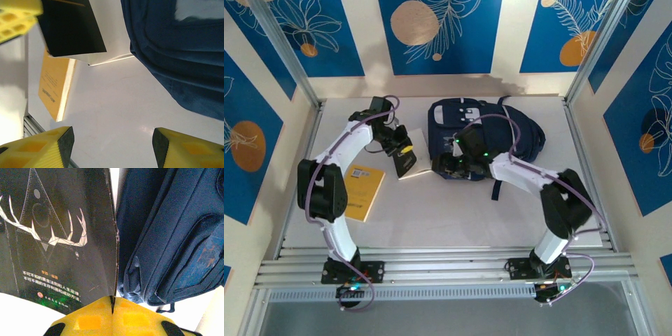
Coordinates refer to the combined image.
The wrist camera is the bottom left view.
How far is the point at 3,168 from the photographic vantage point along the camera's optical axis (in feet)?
0.369

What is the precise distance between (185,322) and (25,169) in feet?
2.090

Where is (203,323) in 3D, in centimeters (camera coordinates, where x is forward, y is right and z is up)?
(71.2, 41.8, -32.6)

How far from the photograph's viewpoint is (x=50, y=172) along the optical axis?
0.377 feet

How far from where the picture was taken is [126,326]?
62 millimetres

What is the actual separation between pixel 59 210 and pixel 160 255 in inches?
4.32

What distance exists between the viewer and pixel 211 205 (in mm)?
156

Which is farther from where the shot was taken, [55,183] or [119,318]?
[55,183]

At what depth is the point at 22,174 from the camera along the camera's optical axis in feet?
0.377

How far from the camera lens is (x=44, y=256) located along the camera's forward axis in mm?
151

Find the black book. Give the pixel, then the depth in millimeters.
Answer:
(51, 232), 139 millimeters

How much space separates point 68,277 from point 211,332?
0.784 meters

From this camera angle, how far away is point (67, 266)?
154 mm

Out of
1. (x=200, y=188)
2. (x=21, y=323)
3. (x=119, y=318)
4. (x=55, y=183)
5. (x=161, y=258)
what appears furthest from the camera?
(x=21, y=323)

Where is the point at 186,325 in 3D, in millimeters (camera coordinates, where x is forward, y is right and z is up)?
(585, 281, -278)

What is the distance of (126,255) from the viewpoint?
0.686ft

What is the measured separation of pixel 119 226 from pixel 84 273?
87 mm

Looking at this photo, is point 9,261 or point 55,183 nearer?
point 55,183
